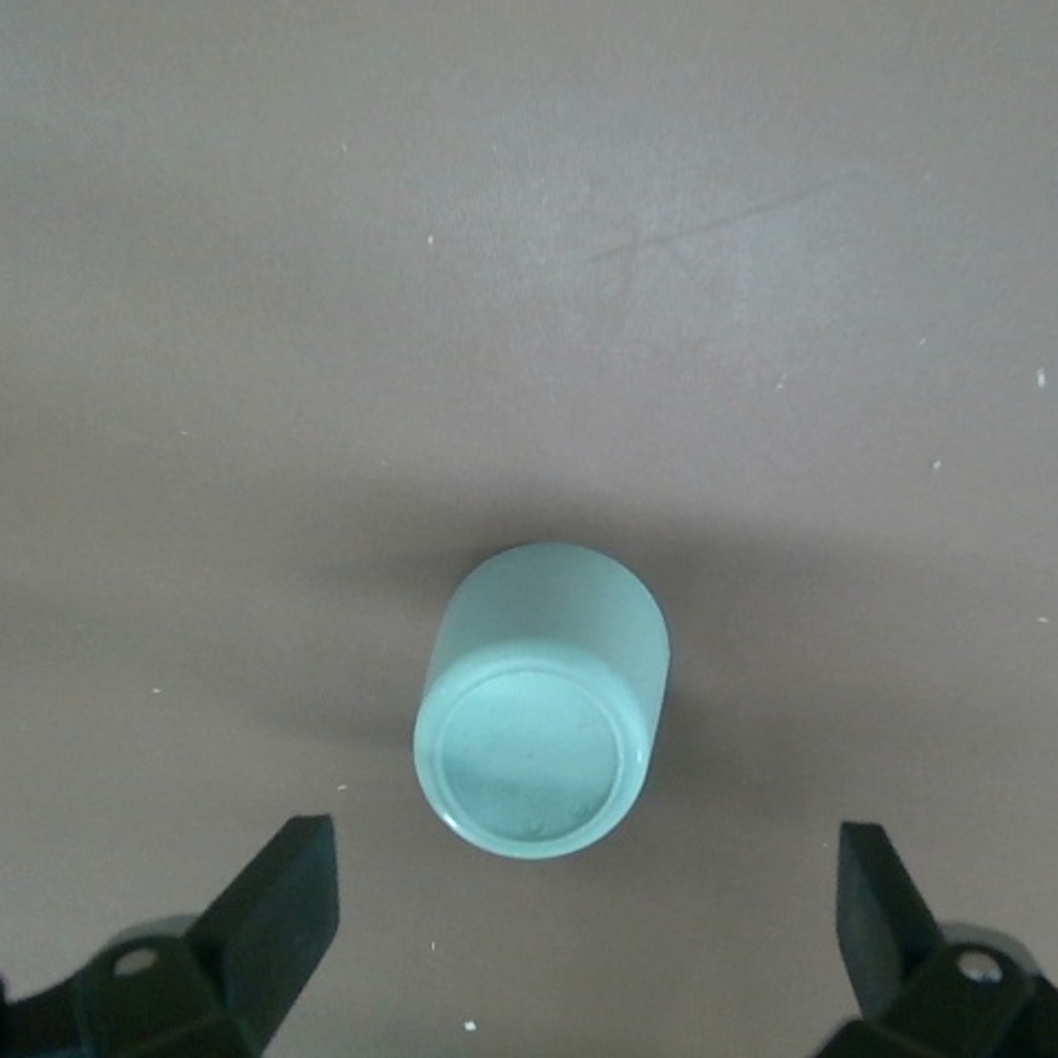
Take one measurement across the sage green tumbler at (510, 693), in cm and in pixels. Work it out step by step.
Actual size ≈ 5.6 cm
Edge pixels: (429, 675), (655, 726)
Size in the image = sqrt((655 - 429)^2 + (726 - 675)^2) = 232 px
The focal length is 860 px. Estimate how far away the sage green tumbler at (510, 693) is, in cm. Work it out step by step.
Distance from the camera = focal length * actual size / size in the image = 860 * 5.6 / 232 = 20.8 cm
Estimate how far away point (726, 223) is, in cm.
26.2
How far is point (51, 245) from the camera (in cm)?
26.1
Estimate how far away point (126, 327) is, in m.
0.266
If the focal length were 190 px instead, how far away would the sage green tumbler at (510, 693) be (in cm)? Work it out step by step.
Distance from the camera = focal length * actual size / size in the image = 190 * 5.6 / 232 = 4.6 cm
